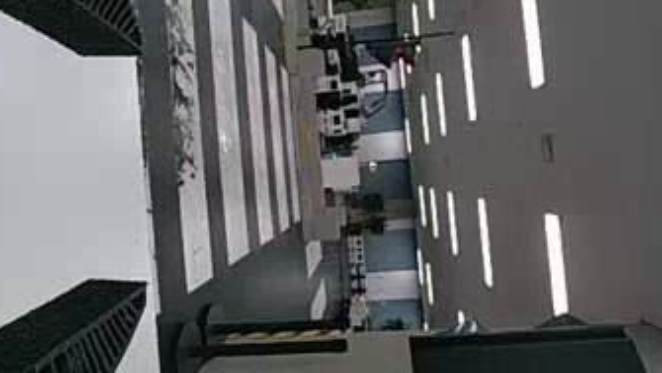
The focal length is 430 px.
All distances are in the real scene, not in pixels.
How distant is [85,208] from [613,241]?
134.22 inches

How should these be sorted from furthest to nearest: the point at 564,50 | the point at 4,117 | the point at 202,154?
the point at 564,50 > the point at 202,154 > the point at 4,117

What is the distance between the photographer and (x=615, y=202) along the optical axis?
9.814ft

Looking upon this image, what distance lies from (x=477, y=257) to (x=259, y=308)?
4.252 m

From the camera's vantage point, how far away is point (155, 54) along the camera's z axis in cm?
223.1

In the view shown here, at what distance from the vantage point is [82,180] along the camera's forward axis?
0.476 m

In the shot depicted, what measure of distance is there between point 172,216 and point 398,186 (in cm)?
1303.4

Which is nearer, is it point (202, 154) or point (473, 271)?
point (202, 154)

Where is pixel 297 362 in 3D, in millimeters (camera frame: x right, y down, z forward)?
(-198, 1010, 2505)

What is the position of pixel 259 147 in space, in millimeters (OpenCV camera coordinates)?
(-734, -407, 4349)

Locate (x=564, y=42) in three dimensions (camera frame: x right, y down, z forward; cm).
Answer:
(184.4, -115.0, 346.0)

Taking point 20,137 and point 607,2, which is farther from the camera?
point 607,2

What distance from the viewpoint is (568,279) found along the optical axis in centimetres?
382.6

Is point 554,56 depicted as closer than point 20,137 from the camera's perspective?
No

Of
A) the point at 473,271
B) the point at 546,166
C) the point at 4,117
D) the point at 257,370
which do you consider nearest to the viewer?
the point at 4,117

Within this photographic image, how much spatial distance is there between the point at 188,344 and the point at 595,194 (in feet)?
9.670

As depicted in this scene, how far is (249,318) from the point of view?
359.8cm

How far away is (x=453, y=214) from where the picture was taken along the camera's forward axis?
8.542 m

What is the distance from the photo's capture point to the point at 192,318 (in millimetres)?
2489

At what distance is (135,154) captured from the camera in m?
0.592

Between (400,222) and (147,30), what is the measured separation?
1348.2 centimetres

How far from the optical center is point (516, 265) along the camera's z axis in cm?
515.3

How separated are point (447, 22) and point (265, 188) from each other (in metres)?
4.910
